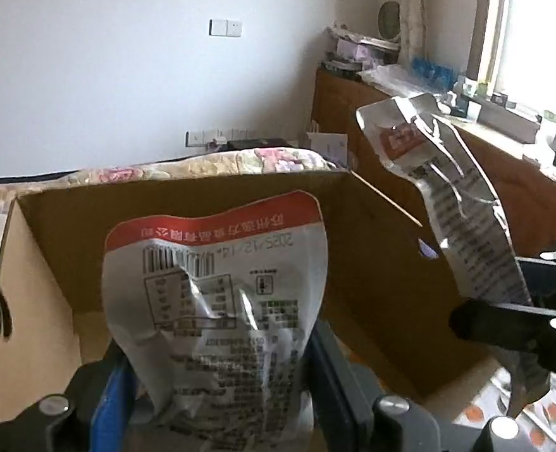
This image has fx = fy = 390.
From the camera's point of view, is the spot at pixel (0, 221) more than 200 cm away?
No.
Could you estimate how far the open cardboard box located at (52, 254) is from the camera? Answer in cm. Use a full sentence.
The open cardboard box located at (52, 254) sits 27.4 cm from the camera.
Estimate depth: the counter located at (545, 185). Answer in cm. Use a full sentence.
The camera's distance to the counter located at (545, 185) comes out to 110.7 cm.
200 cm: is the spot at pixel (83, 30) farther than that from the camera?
No.
